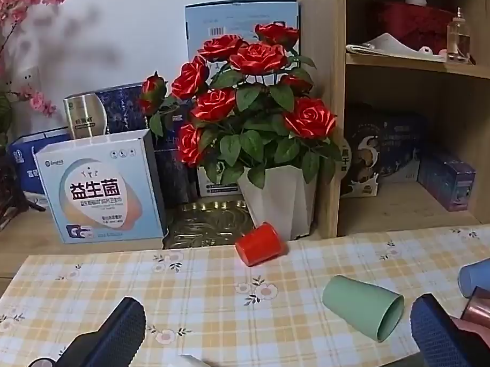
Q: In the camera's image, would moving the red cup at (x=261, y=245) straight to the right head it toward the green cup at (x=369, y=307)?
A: yes
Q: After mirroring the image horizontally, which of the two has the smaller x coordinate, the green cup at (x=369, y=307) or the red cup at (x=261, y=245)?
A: the green cup
